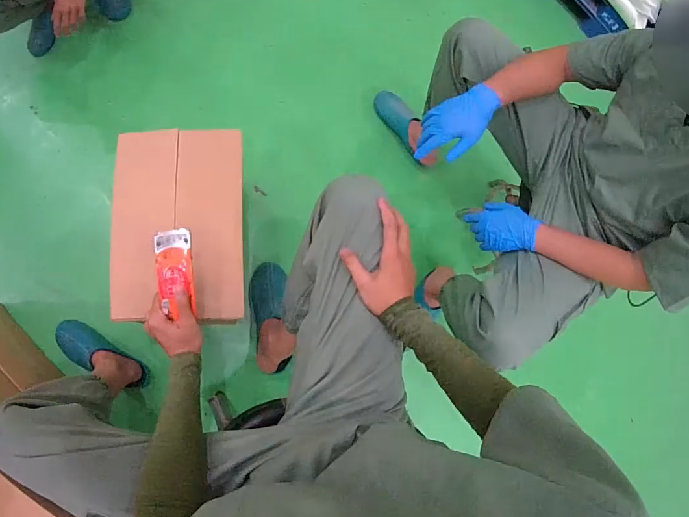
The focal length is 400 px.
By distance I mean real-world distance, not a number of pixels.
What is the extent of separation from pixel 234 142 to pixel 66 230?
50.4 cm

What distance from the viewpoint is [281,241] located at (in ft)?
3.292

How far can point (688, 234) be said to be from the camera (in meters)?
0.503

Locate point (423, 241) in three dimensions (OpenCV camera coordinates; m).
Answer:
(0.221, -0.049, 1.105)

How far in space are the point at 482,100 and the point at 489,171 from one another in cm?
59.0

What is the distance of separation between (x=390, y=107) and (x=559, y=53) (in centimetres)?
58.6

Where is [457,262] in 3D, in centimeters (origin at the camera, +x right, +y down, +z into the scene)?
(32.1, 0.6, 111.0)

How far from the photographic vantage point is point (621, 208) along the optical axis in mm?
607

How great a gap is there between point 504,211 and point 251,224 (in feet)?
2.000

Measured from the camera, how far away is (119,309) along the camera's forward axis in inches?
24.38

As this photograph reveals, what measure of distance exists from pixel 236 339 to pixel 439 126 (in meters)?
0.682

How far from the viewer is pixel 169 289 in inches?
21.80

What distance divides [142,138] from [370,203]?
450 millimetres

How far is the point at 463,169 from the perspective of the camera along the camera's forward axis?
1.181 m

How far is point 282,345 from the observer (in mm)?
862

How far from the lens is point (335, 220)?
1.983ft

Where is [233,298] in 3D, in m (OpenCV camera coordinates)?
(-0.196, 0.070, 0.689)

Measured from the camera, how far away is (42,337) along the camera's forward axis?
0.759m
